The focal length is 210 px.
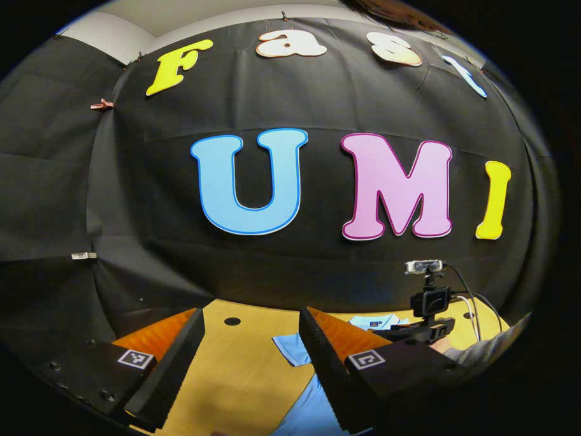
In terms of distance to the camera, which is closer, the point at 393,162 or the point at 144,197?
the point at 393,162

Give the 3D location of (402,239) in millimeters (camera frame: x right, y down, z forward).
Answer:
(326, 70, 524)

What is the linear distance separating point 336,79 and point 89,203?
3.009 ft

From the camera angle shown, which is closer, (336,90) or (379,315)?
(336,90)

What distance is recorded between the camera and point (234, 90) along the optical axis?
0.484 metres

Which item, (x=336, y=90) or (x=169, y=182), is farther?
(x=169, y=182)

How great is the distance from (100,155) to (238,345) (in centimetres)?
86.7

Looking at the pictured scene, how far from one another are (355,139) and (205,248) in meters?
0.564

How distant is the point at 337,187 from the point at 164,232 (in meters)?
0.569

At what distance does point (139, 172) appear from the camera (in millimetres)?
553

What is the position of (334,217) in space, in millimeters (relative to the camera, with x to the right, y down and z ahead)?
(116, -1, 532)

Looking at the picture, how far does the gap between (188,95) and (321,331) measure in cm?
74.4

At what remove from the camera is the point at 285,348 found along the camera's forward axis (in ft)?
1.530

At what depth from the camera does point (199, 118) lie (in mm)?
508

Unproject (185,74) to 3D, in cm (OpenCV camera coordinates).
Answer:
(-33.6, -58.3, 47.6)

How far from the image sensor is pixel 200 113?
50.4cm

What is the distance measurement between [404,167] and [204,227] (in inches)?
24.10

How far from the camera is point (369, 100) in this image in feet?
1.501

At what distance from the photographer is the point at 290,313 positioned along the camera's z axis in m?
0.649

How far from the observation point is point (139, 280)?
1.810ft

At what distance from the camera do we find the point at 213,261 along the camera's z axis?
0.603 meters
